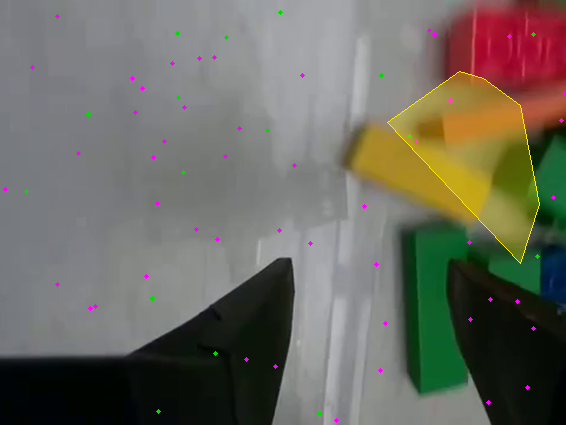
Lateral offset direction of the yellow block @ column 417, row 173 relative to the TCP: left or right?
Right
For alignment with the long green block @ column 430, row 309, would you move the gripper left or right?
Right
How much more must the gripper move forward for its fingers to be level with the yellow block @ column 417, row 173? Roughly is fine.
Approximately 8 centimeters
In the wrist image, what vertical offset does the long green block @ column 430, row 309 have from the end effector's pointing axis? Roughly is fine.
6 centimeters down
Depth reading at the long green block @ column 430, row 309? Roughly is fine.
Approximately 20 centimeters
